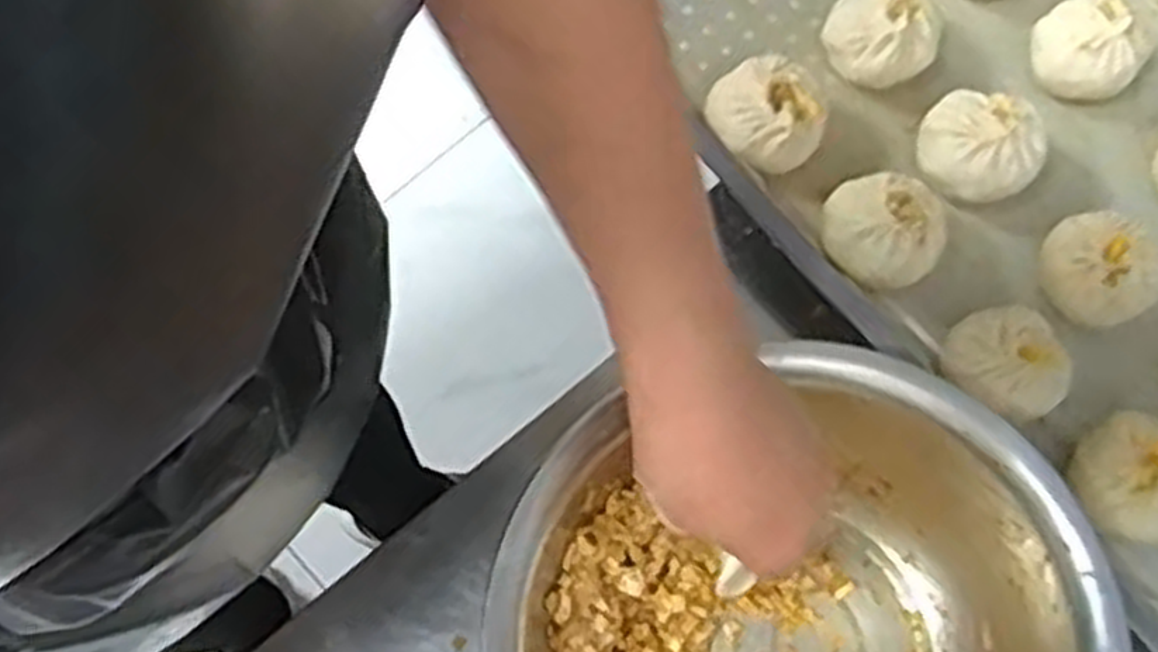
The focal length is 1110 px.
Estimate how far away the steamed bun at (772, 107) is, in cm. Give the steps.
Edge pixels: (735, 67), (803, 164)
Physical span: about 6.7 cm
Span in pixels = sqrt((803 - 735)^2 + (164 - 67)^2) = 118 px
Distance = focal length * physical span / span in pixels = 1110 * 6.7 / 118 = 63.0 cm
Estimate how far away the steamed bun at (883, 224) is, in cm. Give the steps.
Edge pixels: (820, 231), (948, 231)
Physical span: about 7.0 cm
Span in pixels = 948 - 820 = 128 px
Distance = focal length * physical span / span in pixels = 1110 * 7.0 / 128 = 60.7 cm
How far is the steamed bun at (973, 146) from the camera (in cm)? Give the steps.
Edge pixels: (915, 146), (1049, 147)
Physical span: about 7.5 cm
Span in pixels = sqrt((1049 - 915)^2 + (147 - 146)^2) = 134 px
Distance = focal length * physical span / span in pixels = 1110 * 7.5 / 134 = 62.1 cm
